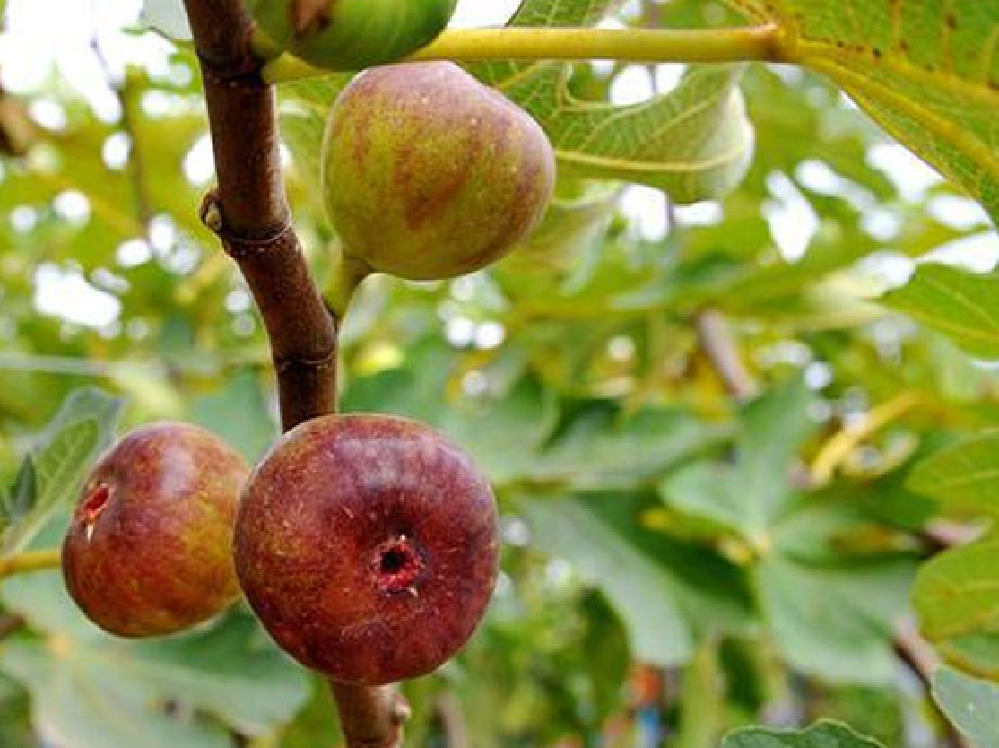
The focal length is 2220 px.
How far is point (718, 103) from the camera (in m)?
0.480
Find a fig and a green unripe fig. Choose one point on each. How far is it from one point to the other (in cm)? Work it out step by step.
Fig: at (366, 547), depth ≈ 39.5 cm
Green unripe fig: at (431, 171), depth ≈ 40.7 cm
Offset across the image ≈ 6.9 cm
Depth offset = 40.7 − 39.5 = 1.2 cm
Total distance = √(offset across the image² + depth offset²) = √(6.9² + 1.2²) = 7.0 cm
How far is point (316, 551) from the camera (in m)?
0.390
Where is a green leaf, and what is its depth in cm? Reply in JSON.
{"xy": [587, 130], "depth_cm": 47.9}
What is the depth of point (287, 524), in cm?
39.2
